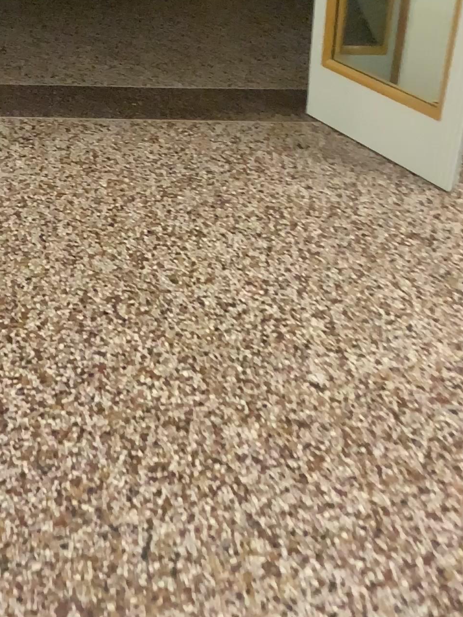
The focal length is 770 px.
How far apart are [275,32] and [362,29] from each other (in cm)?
101

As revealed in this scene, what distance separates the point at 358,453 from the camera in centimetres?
190

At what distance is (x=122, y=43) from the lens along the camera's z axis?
14.2ft

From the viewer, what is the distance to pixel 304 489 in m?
1.82

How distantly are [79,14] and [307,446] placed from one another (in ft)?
12.5

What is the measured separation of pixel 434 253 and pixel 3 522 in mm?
1615

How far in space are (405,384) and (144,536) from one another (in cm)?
82

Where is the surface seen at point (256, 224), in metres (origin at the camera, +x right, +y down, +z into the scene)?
(0.09, -0.30, 2.75)

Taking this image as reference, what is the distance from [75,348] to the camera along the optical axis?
2.20m

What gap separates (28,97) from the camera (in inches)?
144

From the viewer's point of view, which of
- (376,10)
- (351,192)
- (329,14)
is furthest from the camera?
(376,10)

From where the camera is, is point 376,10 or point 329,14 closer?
point 329,14

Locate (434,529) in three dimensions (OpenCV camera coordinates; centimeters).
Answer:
(45, 48, 173)

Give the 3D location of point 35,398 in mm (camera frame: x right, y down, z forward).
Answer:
(-510, 234, 2040)

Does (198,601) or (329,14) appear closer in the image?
(198,601)

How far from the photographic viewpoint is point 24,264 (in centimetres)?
253

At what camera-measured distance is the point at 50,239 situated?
2.65 m

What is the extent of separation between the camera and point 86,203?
2.86 meters

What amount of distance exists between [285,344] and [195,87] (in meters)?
1.94

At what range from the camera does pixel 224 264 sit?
254 cm

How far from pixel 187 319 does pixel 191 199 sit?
0.73 metres

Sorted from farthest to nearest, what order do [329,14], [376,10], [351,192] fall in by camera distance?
[376,10] > [329,14] > [351,192]
